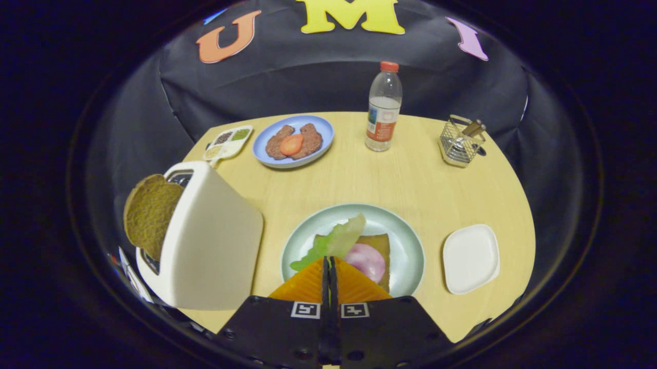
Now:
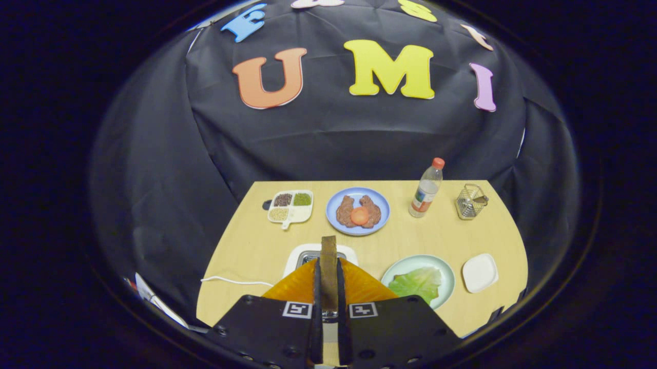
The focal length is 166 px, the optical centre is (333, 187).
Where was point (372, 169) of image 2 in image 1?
[334, 106]
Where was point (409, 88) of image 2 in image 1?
[371, 23]
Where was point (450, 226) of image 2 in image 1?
[428, 171]
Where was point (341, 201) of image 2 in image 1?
[278, 131]
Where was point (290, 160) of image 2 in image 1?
[244, 102]
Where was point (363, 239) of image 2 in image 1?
[290, 174]
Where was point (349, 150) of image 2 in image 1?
[305, 85]
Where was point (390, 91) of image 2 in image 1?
[348, 26]
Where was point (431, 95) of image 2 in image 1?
[400, 31]
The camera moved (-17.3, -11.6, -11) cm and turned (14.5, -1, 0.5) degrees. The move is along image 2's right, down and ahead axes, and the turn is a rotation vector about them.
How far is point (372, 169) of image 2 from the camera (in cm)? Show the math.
Same point in image 1: (334, 106)
Lens distortion: too large to triangulate
Depth by eye ≈ 76.5 cm
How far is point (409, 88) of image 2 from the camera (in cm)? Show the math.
Same point in image 1: (371, 23)
Lens distortion: too large to triangulate
Depth by eye ≈ 48.4 cm
